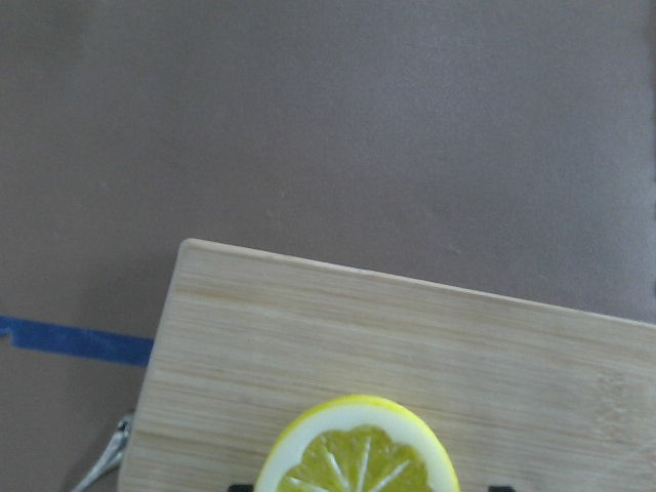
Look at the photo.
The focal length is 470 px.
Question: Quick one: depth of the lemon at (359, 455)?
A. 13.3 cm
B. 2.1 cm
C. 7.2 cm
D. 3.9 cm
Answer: A.

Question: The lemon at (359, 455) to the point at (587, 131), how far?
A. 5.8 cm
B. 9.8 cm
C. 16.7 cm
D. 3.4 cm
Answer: C.

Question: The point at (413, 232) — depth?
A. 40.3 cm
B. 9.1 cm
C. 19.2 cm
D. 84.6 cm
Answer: C.

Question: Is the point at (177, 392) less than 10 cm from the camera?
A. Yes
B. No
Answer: B.

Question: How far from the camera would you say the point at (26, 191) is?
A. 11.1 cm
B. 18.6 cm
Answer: B.

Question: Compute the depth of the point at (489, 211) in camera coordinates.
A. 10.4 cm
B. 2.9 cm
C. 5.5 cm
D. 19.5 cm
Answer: D.

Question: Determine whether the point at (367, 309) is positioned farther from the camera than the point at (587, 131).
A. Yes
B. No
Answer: B.

